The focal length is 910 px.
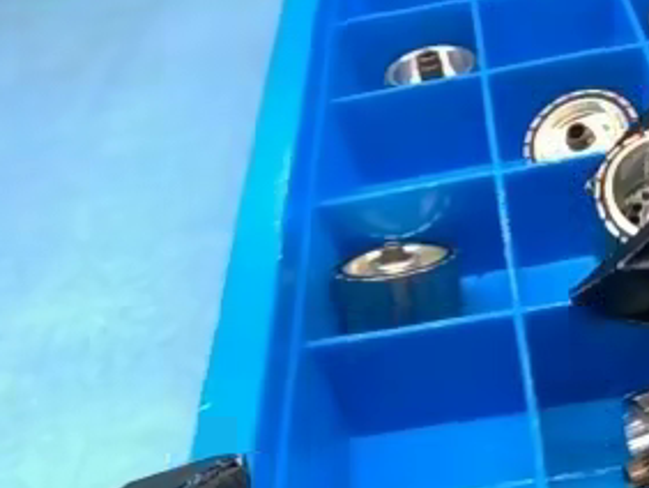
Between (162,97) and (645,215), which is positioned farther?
(162,97)

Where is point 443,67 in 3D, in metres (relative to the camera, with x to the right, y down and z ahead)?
(0.041, -0.059, 0.316)

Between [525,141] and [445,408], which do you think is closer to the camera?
[445,408]

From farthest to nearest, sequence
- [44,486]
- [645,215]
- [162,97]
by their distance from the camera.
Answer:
[162,97], [44,486], [645,215]

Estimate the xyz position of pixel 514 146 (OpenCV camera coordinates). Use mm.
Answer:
(60, -31, 288)

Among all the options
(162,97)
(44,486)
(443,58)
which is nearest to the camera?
(44,486)

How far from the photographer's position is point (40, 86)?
1.501ft

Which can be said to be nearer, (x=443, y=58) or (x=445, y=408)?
(x=445, y=408)

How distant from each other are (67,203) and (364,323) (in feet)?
0.581

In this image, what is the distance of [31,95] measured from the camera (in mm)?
451

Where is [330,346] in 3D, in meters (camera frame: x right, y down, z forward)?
(0.002, 0.024, 0.214)

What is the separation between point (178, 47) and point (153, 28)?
0.029m

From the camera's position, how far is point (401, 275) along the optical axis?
235 millimetres

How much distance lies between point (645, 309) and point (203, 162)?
0.748ft

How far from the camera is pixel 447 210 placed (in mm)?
252

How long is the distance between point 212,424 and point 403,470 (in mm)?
63

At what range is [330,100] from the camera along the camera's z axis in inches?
11.64

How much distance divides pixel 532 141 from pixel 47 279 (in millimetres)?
177

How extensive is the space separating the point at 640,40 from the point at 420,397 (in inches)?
5.58

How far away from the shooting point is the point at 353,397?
22.2 cm

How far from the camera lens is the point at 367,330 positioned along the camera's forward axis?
237mm

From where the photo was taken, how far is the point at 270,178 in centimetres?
23.5

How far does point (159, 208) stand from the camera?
355mm
